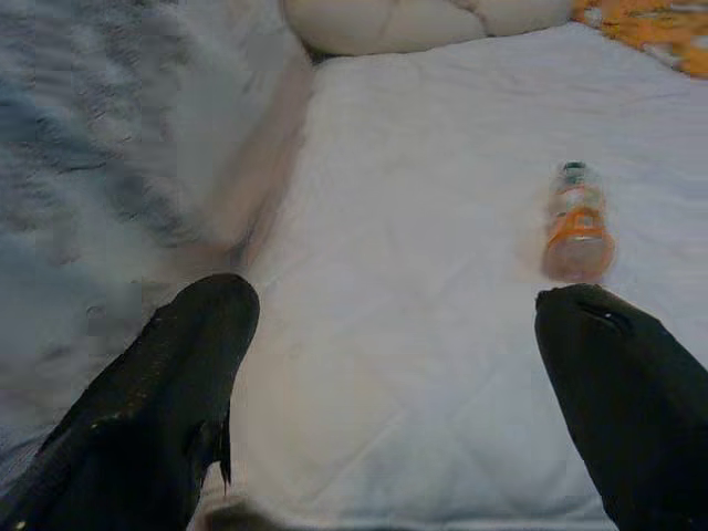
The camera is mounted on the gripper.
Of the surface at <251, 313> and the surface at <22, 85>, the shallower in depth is the surface at <251, 313>.
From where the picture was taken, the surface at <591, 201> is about 44 cm away.
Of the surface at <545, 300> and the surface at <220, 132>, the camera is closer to the surface at <545, 300>.
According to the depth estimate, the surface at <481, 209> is 54 cm from the camera.
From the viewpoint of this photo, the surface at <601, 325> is 8 cm away.
